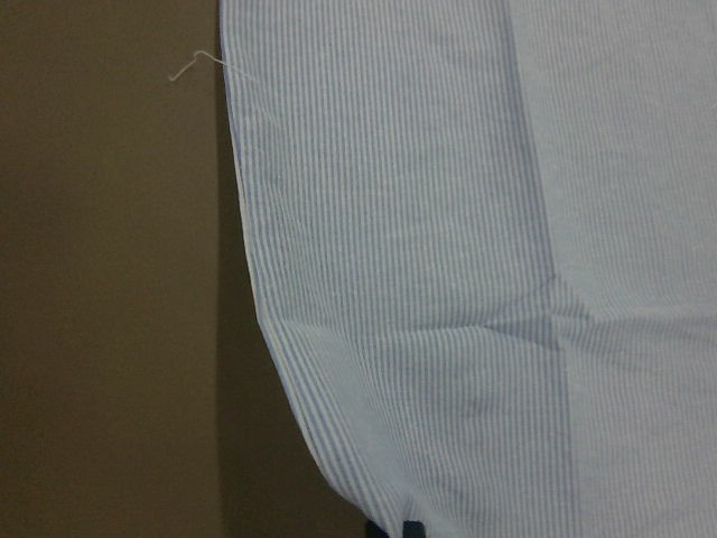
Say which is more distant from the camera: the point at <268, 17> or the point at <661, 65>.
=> the point at <661, 65>
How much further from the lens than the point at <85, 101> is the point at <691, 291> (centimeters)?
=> ~3.2 centimetres
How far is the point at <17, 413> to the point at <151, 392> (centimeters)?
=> ~4.4 centimetres
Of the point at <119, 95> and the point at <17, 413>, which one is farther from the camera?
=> the point at <119, 95>
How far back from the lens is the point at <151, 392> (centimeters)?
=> ~18.8 centimetres
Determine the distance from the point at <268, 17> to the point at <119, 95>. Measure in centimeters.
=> ~7.0 centimetres
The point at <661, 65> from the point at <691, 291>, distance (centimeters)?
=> ~11.3 centimetres
